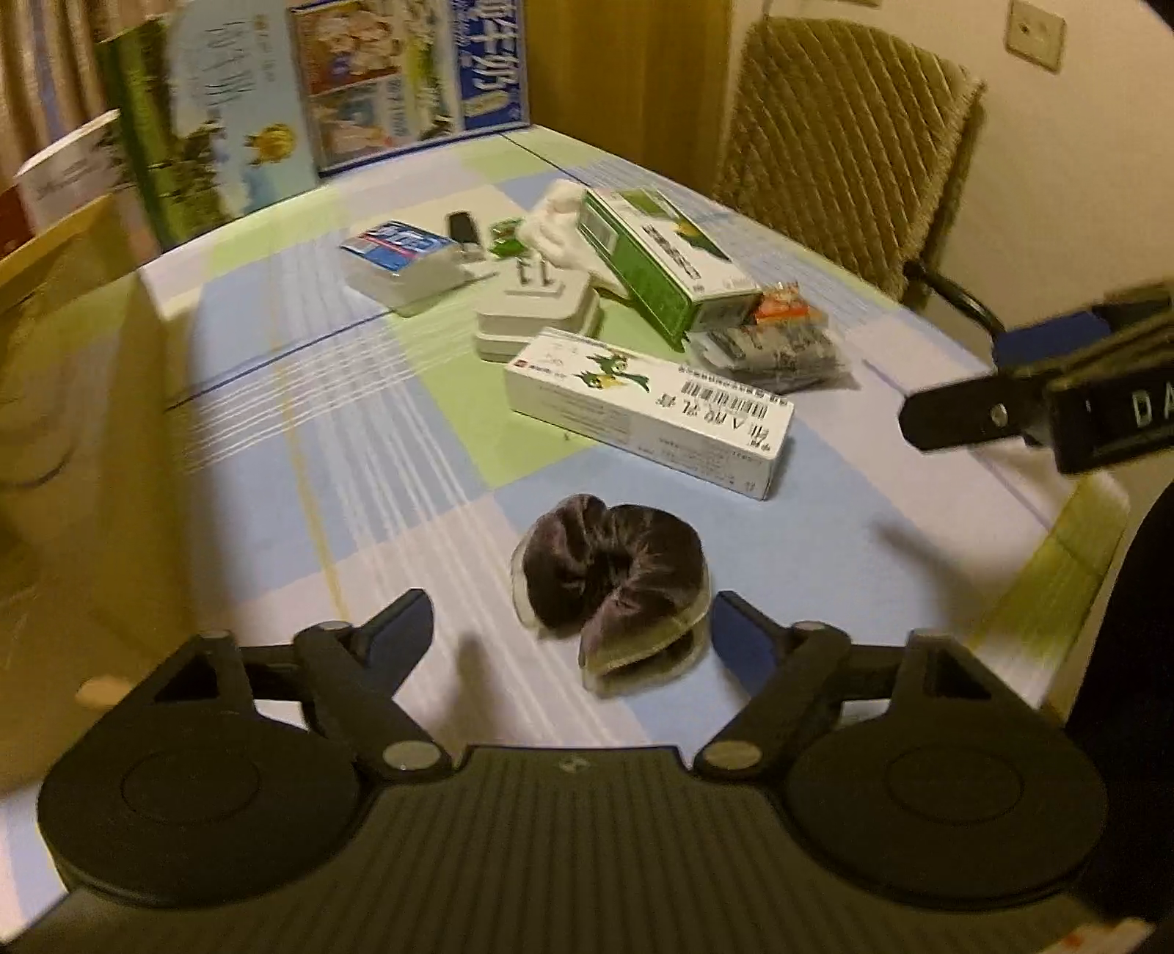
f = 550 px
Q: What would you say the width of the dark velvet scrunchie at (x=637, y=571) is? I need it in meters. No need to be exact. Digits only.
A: 0.06
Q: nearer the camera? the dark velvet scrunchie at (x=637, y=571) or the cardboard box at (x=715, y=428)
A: dark velvet scrunchie
